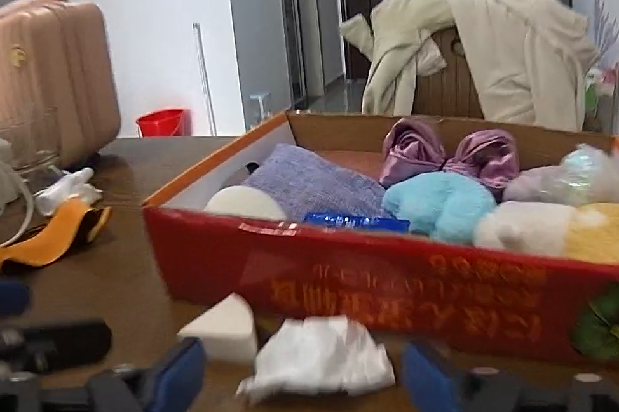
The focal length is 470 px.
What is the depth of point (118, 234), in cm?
41.0
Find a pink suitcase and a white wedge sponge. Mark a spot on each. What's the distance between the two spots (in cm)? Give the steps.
Pink suitcase: at (44, 77), depth ~ 49.5 cm
White wedge sponge: at (225, 327), depth ~ 25.4 cm
Gap in the image plane ~ 37.3 cm
Depth gap = 49.5 - 25.4 = 24.1 cm
Distance = sqrt(gap in the image plane**2 + depth gap**2) = sqrt(37.3**2 + 24.1**2) = 44.4 cm
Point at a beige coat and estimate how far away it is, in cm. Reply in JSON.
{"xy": [482, 58], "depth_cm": 92.2}
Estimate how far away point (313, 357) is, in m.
0.225
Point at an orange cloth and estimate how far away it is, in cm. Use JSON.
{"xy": [50, 242], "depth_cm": 38.9}
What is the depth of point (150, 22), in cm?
267.4
